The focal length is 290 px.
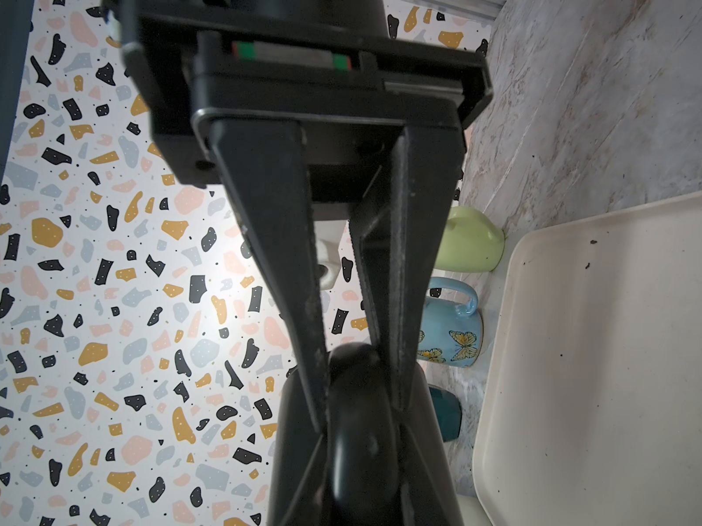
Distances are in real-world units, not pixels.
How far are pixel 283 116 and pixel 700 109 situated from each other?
254 mm

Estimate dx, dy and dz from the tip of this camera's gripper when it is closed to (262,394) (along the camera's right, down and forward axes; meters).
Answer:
(-0.194, 0.209, 0.549)

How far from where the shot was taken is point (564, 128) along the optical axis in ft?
0.980

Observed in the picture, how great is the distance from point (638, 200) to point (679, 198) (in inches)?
1.72

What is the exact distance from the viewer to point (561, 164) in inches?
11.46

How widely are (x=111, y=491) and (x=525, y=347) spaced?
84.0 cm

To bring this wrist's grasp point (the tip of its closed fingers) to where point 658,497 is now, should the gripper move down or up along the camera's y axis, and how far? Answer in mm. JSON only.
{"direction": "down", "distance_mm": 64}

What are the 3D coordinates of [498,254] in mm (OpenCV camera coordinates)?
(194, -10, 374)

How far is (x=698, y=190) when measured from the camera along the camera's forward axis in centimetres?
16.0

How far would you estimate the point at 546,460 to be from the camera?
0.744 ft

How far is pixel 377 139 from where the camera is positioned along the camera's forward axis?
84 mm

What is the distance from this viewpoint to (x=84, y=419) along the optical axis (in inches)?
25.38

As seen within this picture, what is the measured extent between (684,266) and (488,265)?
228 millimetres

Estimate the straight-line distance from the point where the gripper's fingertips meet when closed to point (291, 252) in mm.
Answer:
63

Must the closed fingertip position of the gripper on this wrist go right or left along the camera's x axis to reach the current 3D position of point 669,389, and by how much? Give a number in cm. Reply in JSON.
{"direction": "right", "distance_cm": 17.3}

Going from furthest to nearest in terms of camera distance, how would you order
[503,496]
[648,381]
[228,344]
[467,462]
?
[228,344]
[467,462]
[503,496]
[648,381]

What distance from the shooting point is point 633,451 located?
161 millimetres

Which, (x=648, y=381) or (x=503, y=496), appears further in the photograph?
(x=503, y=496)

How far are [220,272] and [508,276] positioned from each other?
56.5 centimetres

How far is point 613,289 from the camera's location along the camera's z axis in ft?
0.651

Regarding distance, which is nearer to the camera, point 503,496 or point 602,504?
point 602,504

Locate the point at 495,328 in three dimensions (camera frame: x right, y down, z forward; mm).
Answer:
(182, 77, 354)

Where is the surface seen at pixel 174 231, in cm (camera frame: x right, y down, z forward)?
(-37.2, -6.2, 66.4)

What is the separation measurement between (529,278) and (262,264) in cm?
30.9

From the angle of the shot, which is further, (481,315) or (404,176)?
(481,315)

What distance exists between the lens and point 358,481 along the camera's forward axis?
63mm

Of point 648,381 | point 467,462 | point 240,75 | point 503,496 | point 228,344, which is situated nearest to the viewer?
point 240,75
